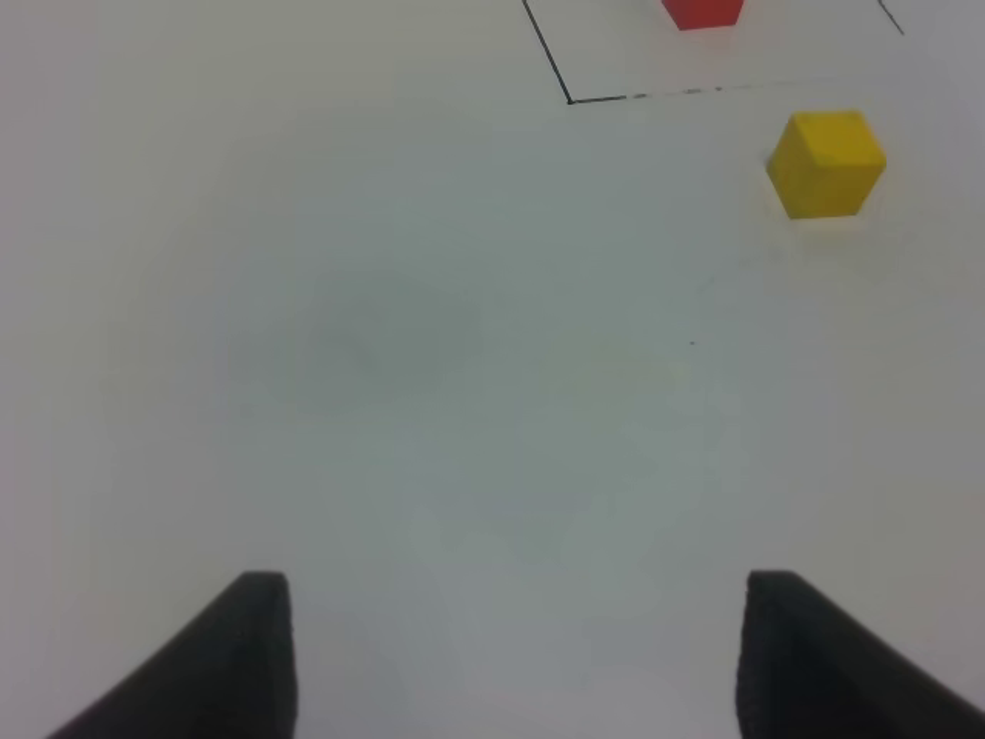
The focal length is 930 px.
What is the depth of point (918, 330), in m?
0.449
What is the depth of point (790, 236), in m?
0.478
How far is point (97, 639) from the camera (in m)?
0.334
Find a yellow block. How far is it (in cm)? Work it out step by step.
Location: (825, 165)
Edges: (768, 167), (885, 162)
Span in pixels = sqrt((885 - 768)^2 + (167 - 162)^2) = 117 px
True span: about 5.8 cm
Depth = focal length * true span / span in pixels = 930 * 5.8 / 117 = 46.1 cm
